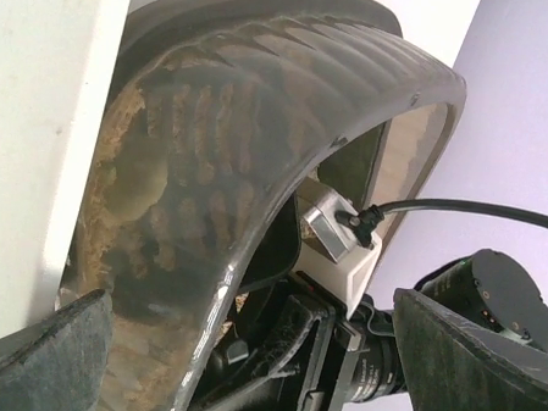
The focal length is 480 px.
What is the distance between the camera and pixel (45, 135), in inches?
4.4 inches.

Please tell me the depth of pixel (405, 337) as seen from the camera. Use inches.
5.4 inches or so.

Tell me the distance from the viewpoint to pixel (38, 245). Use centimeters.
Its depth is about 11.7 centimeters.

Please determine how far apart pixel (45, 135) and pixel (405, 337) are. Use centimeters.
It comes to 11.0 centimeters.

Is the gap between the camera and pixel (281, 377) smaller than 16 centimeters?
No

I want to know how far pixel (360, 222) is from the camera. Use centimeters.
Depth: 24.6 centimeters.

